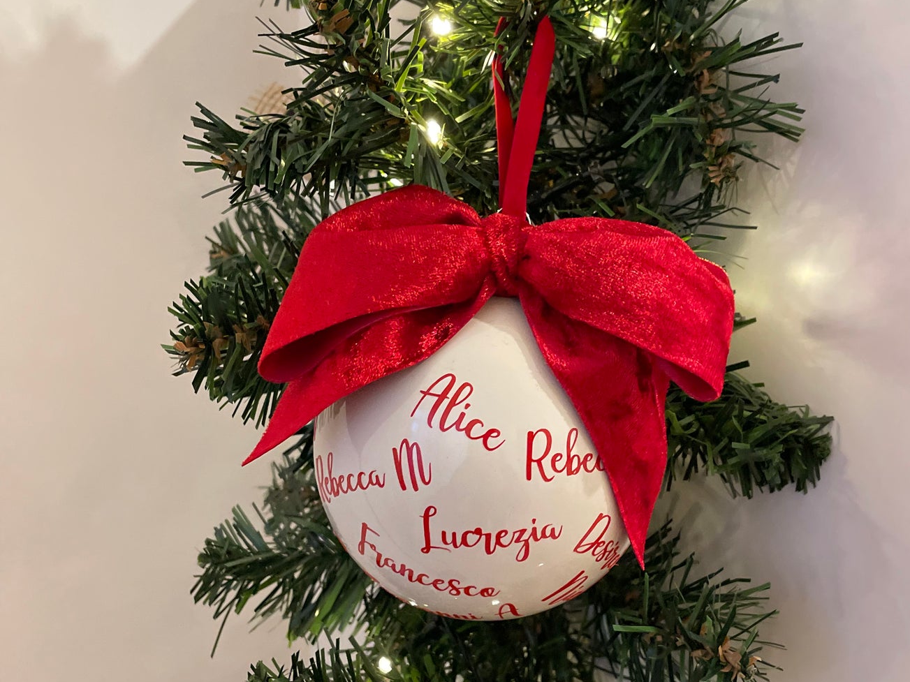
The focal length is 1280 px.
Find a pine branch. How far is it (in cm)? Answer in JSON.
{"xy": [747, 440], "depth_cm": 42.1}
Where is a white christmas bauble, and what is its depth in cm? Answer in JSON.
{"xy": [471, 479], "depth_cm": 33.5}
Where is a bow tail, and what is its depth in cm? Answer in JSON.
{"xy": [610, 404], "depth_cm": 35.0}
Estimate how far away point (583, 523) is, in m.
0.35
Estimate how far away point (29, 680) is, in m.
0.54
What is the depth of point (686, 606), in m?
0.41
